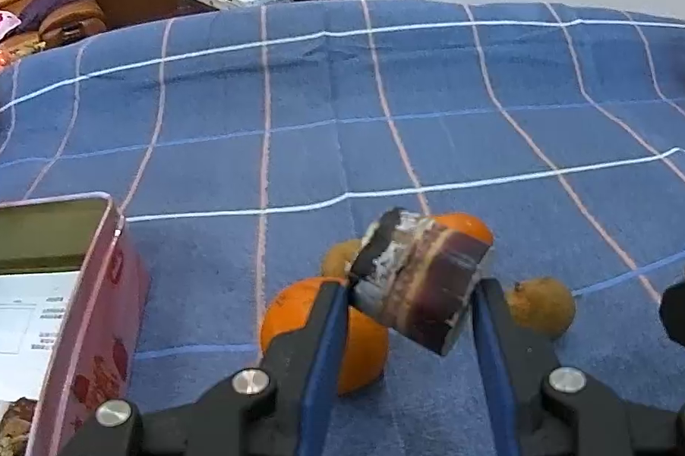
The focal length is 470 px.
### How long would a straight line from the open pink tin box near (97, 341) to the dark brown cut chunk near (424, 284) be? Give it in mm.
approximately 124 mm

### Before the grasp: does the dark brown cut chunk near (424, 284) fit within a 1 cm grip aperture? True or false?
false

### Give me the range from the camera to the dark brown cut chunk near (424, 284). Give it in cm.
approximately 10.9 cm

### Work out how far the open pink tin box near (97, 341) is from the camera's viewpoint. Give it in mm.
approximately 134 mm

